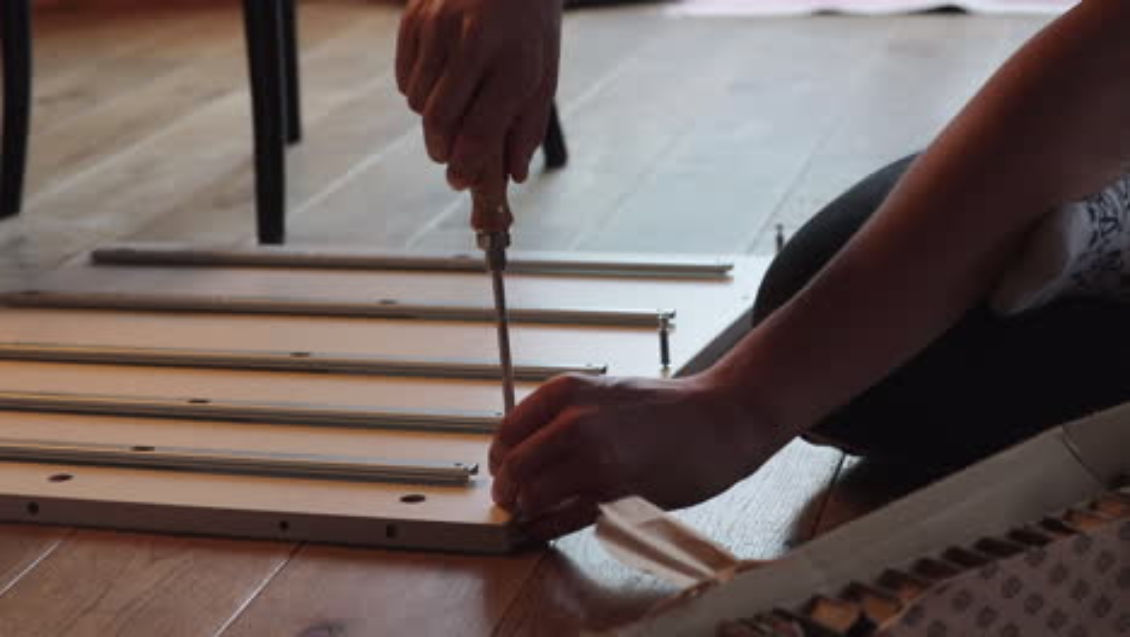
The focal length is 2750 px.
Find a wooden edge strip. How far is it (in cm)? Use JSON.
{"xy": [399, 259], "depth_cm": 237.2}
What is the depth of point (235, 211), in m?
2.747
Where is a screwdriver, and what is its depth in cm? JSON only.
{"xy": [496, 264], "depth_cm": 185.2}
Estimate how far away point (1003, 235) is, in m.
1.810
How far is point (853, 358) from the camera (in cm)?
181.5
